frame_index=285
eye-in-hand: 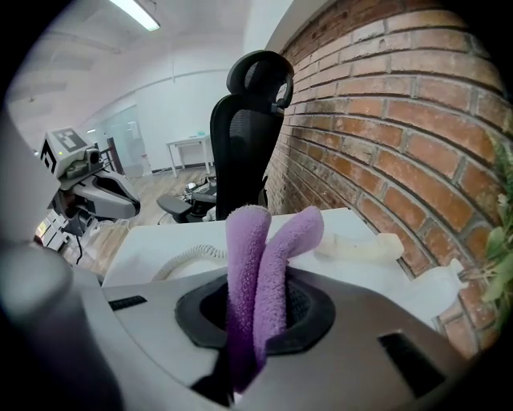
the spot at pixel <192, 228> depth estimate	24.0cm
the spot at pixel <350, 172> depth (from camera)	29.0cm
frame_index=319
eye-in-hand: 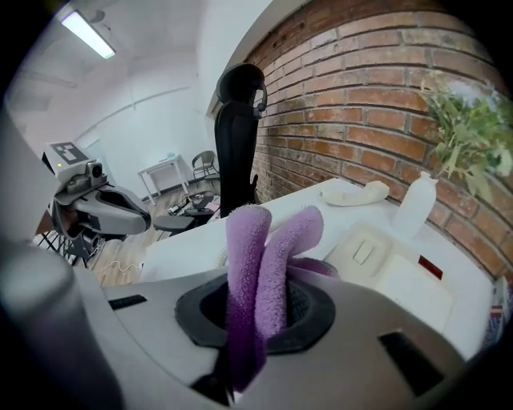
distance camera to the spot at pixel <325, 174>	43.5cm
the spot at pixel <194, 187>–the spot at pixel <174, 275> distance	276.0cm
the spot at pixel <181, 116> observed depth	193.9cm
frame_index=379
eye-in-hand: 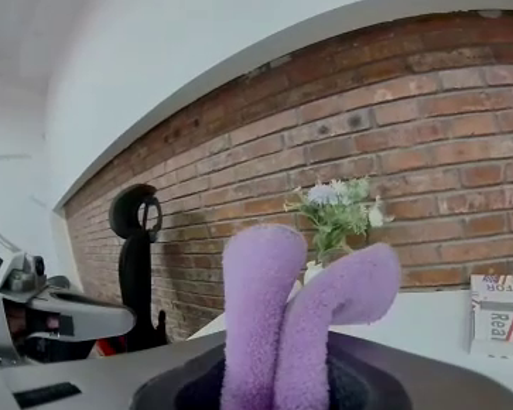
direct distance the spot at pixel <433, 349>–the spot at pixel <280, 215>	49.2cm
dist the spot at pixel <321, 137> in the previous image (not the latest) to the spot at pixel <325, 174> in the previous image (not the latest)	14.3cm
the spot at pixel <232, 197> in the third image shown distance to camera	71.7cm
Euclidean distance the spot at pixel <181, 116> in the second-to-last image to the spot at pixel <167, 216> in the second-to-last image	262.7cm
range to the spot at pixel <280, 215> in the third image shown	62.6cm
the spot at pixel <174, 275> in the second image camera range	15.4cm
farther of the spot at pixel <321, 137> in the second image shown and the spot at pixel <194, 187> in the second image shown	The spot at pixel <194, 187> in the second image shown
